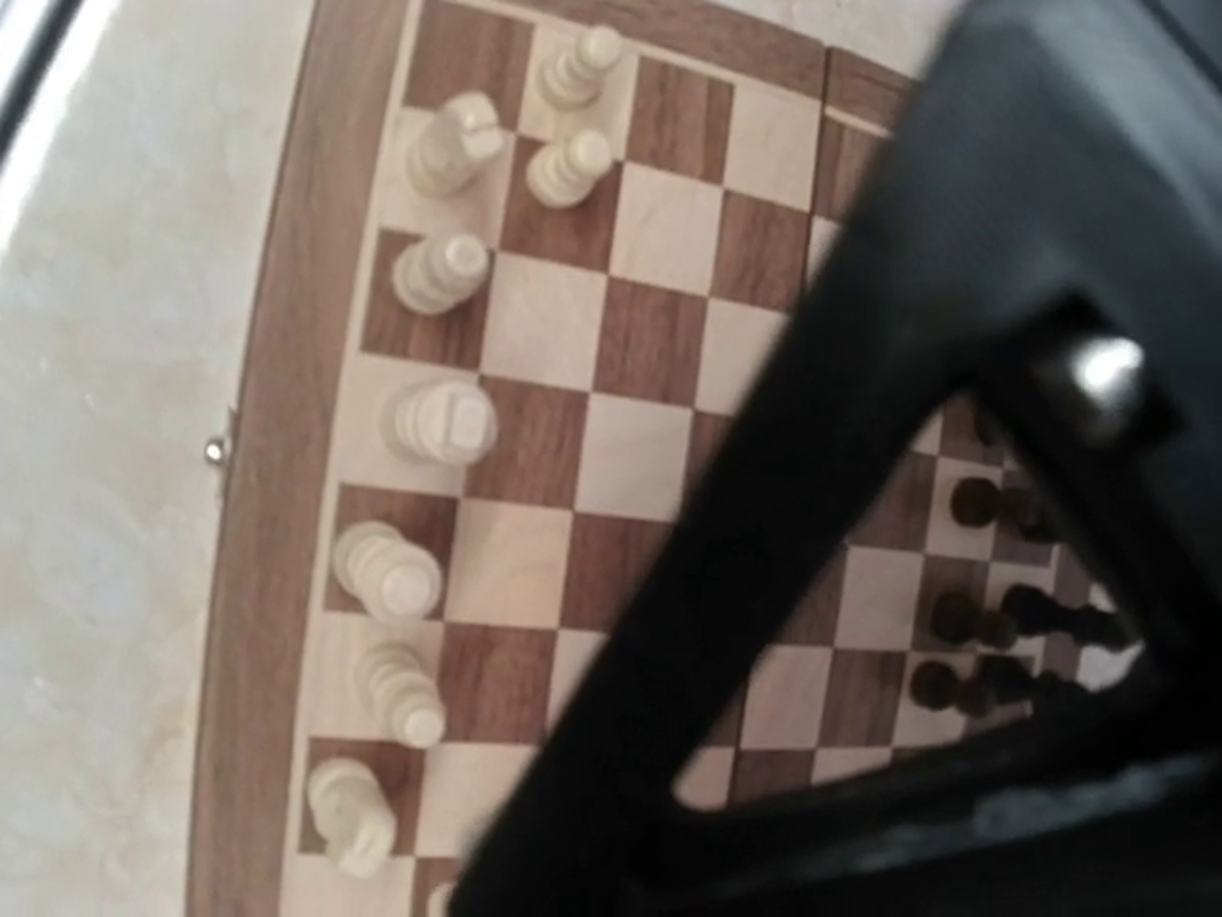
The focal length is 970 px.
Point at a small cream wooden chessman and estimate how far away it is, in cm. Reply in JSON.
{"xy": [388, 572], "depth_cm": 18.2}
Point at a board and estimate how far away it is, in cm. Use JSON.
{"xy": [621, 325], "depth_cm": 25.0}
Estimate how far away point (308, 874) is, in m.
0.224
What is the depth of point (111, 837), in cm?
22.8
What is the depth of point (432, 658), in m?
0.234
